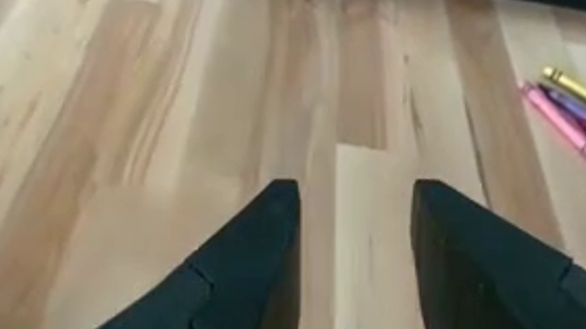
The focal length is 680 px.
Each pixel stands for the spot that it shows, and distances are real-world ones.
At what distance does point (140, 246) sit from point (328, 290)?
0.313 feet

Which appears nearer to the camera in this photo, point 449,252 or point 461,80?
point 449,252

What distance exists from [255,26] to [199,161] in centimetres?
13.8

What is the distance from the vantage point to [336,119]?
0.43 meters

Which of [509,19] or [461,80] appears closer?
[461,80]

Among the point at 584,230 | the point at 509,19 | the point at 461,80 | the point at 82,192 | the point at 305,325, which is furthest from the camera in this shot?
the point at 509,19

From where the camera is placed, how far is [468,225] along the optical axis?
87 millimetres

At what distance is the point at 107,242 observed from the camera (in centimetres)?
34.0

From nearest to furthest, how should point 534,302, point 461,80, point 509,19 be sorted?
point 534,302 < point 461,80 < point 509,19

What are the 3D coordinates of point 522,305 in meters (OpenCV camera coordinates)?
(0.023, 0.014, 0.068)

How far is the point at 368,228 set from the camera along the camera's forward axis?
1.223 feet

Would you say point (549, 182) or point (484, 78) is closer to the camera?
point (549, 182)

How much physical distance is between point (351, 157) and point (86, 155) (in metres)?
0.15

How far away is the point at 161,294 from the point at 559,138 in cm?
42.7

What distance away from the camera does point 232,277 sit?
0.238ft

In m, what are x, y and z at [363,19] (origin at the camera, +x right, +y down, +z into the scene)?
(0.054, -0.111, 0.507)

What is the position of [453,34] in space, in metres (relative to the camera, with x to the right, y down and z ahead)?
(0.124, -0.101, 0.513)

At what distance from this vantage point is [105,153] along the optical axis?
0.38 metres

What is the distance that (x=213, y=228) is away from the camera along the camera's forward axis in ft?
1.17

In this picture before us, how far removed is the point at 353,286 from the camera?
0.35m

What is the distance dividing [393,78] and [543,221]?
139 millimetres

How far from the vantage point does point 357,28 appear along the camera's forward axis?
497 mm

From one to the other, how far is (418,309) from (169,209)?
136 millimetres
